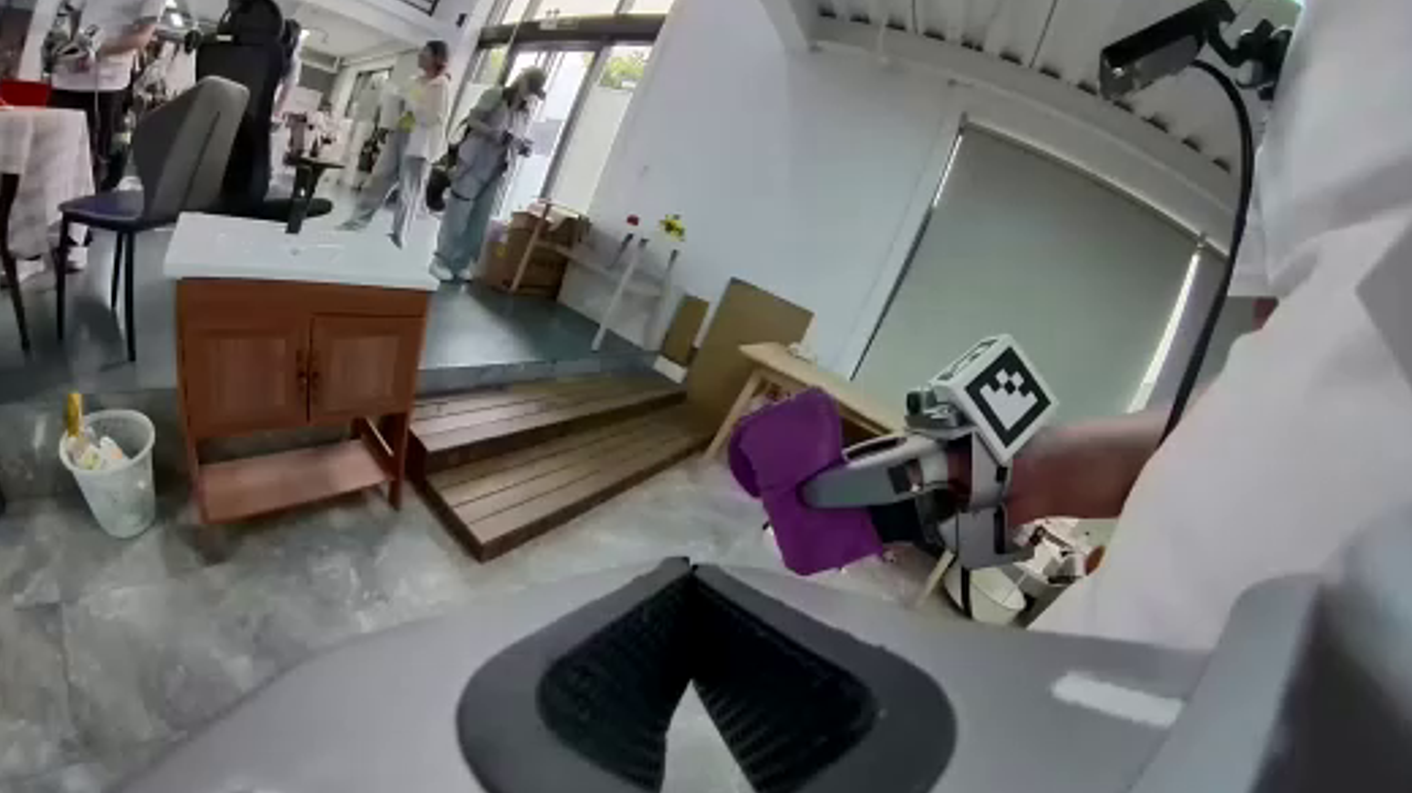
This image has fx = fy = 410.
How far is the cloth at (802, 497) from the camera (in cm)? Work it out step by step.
True size ≈ 13.2 cm
Endpoints: (771, 403), (827, 568)
Size in pixels = √((827 − 771)² + (568 − 403)²) = 174 px
Depth = focal length × true size ÷ size in pixels = 410 × 13.2 ÷ 174 = 31.1 cm
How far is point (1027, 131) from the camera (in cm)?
187.7
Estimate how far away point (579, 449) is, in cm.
182.1
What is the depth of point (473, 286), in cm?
280.3
